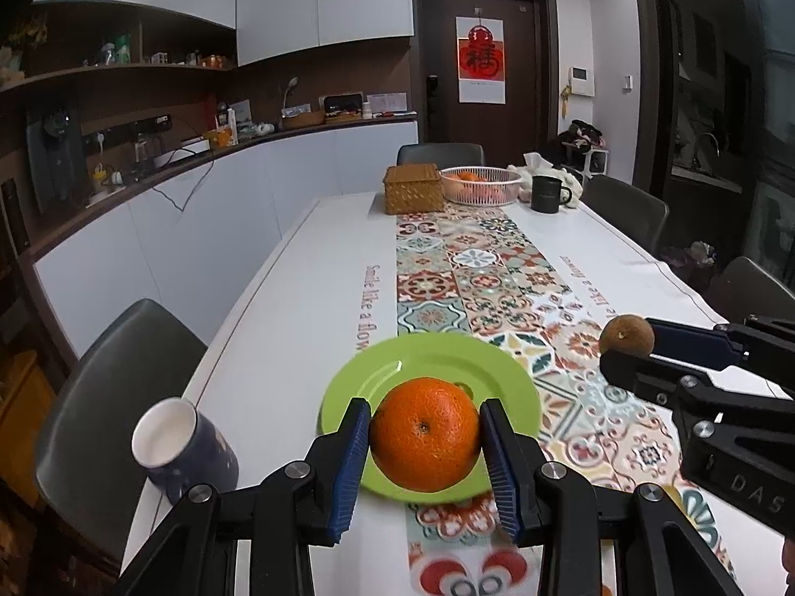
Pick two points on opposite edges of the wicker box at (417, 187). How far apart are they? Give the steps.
True size ≈ 14.9 cm
Edges: (384, 190), (441, 186)
Apparent size = √((441 − 384)² + (190 − 186)²) = 57 px
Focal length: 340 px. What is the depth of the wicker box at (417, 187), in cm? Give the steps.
Depth = focal length × true size / apparent size = 340 × 14.9 / 57 = 88.9 cm
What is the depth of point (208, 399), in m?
0.36
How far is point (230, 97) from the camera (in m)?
1.58
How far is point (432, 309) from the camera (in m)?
0.50
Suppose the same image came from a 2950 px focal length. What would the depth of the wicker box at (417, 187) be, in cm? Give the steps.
Depth = focal length × true size / apparent size = 2950 × 14.9 / 57 = 771.1 cm
